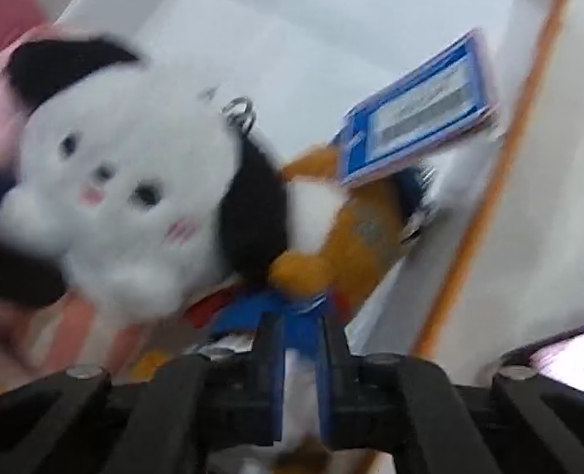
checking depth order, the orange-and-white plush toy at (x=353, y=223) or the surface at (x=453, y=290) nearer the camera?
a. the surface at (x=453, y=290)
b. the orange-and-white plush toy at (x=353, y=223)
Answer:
a. the surface at (x=453, y=290)
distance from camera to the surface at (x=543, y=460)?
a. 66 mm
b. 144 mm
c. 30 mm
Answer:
a. 66 mm
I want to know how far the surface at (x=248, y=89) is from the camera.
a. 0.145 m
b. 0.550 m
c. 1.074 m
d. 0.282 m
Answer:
d. 0.282 m
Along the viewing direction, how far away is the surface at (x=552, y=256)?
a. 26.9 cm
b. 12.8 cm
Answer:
a. 26.9 cm
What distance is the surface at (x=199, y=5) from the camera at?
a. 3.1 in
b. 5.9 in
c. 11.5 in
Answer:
c. 11.5 in
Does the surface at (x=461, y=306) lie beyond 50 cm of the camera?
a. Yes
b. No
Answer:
b. No
